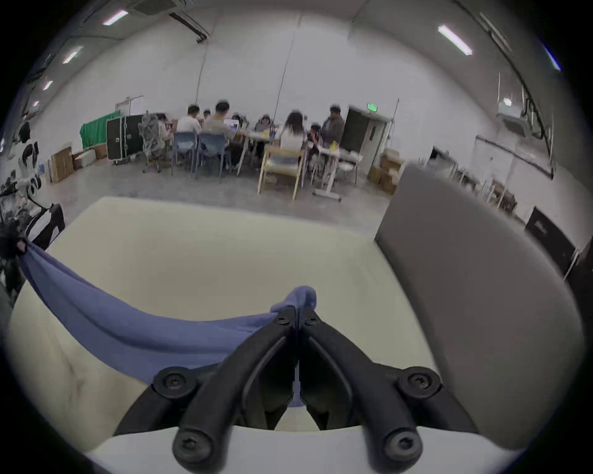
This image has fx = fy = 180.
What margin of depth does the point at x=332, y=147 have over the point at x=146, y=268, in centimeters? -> About 203.6cm.
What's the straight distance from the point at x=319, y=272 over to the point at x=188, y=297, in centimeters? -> About 48.0cm.
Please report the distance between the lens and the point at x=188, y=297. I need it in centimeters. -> About 46.1cm.
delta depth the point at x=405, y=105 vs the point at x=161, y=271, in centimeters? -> About 353.3cm.
